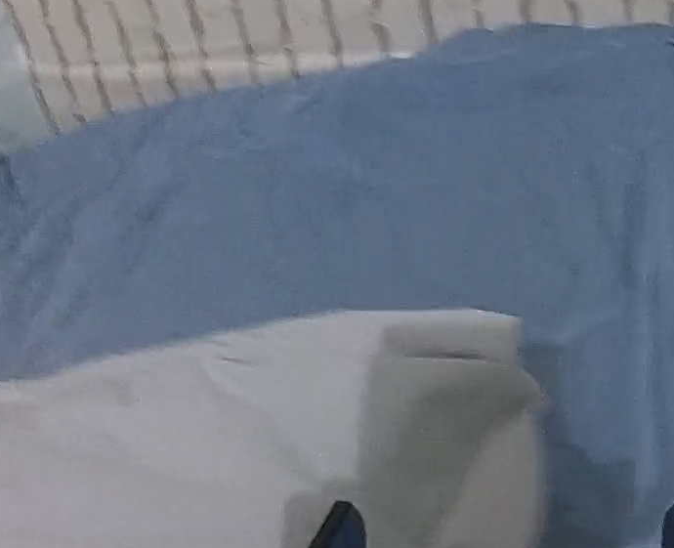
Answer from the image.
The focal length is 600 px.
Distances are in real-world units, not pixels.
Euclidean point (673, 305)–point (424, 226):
0.236 m
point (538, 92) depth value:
0.689 m
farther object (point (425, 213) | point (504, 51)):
point (504, 51)
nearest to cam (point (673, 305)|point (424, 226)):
point (673, 305)
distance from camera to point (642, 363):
0.339 m
